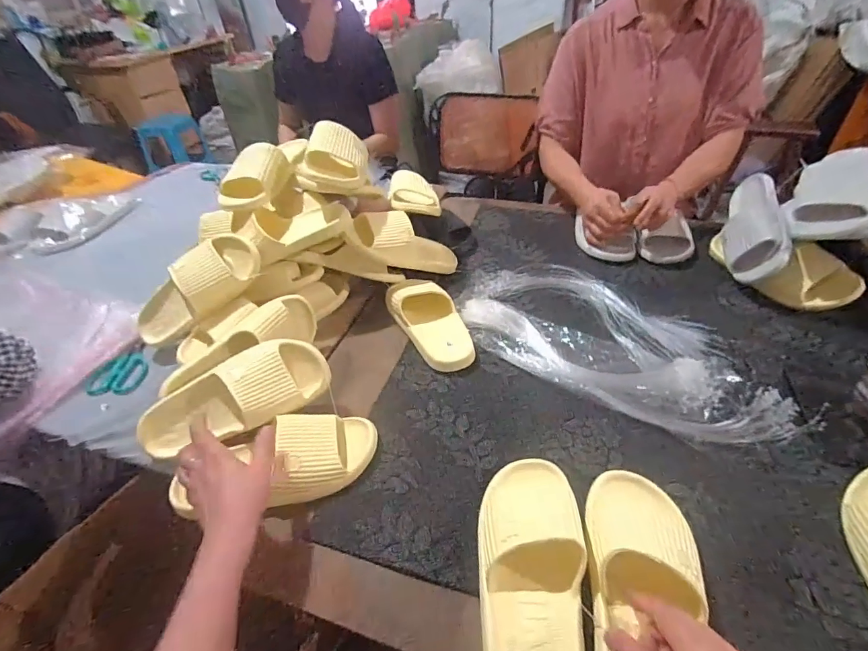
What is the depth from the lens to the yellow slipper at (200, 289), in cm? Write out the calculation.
Edge pixels: (139, 335), (256, 247)
True size across the line of sight ~ 23.5 cm
Apparent size = sqrt((256 - 139)**2 + (335 - 247)**2) = 146 px
Focal length ~ 440 px
Distance from the camera = focal length * true size / apparent size = 440 * 23.5 / 146 = 70.8 cm
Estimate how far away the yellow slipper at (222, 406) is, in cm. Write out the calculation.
Edge pixels: (138, 440), (324, 356)
True size across the line of sight ~ 27.0 cm
Apparent size = sqrt((324 - 138)**2 + (440 - 356)**2) = 204 px
Distance from the camera = focal length * true size / apparent size = 440 * 27.0 / 204 = 58.2 cm
